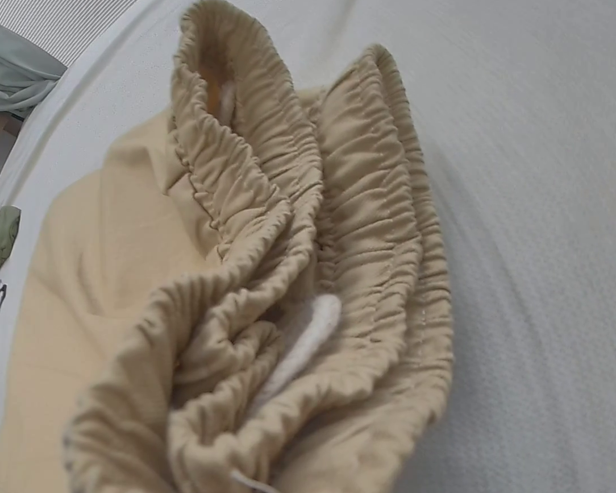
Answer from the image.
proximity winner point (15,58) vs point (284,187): Point (284,187)
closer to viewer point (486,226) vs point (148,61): Point (486,226)
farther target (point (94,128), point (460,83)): Point (94,128)
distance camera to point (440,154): 10.7 centimeters
